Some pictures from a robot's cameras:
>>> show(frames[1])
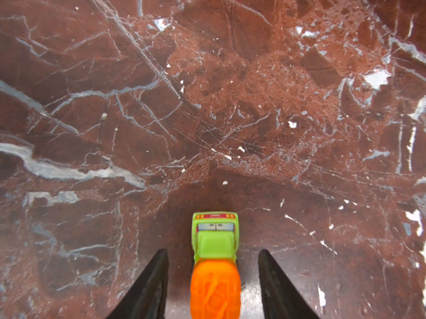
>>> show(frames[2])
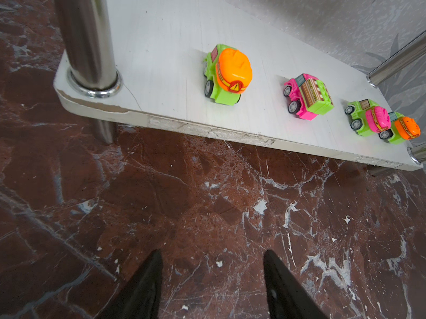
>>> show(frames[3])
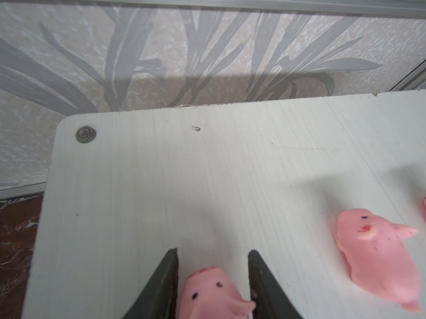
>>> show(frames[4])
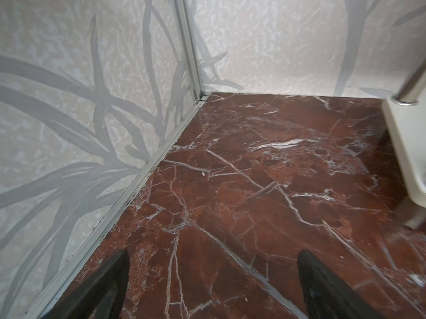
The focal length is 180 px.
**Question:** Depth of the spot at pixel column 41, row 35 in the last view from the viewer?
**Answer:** 0.238 m.

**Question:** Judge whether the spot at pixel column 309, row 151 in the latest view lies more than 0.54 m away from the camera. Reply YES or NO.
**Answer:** NO.

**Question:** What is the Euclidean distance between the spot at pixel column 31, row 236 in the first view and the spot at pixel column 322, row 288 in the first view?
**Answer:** 0.200 m.

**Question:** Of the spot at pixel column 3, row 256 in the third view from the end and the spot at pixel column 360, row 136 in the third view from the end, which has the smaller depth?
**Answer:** The spot at pixel column 3, row 256 in the third view from the end.

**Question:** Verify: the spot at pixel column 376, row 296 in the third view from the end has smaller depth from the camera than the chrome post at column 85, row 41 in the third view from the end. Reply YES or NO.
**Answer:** NO.

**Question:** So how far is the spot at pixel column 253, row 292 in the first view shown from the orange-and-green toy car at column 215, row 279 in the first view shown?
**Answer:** 0.051 m.

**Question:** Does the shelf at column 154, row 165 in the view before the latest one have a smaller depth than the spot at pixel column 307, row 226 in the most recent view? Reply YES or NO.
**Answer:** YES.

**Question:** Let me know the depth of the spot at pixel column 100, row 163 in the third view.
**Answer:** 0.120 m.

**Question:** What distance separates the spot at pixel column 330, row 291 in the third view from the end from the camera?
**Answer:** 0.206 m.

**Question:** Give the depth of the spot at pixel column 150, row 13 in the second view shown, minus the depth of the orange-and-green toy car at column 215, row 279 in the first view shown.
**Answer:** 0.081 m.

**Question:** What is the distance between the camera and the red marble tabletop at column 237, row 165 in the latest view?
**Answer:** 0.324 m.

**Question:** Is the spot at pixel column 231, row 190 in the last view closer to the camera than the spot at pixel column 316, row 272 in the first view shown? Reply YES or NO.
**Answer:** NO.

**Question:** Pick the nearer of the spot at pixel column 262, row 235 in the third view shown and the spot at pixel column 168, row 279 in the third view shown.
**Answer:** The spot at pixel column 168, row 279 in the third view shown.

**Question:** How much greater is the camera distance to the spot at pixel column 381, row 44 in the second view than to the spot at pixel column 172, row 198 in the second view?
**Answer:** 0.348 m.

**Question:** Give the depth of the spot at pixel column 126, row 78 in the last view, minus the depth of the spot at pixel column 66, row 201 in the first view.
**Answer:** 0.238 m.

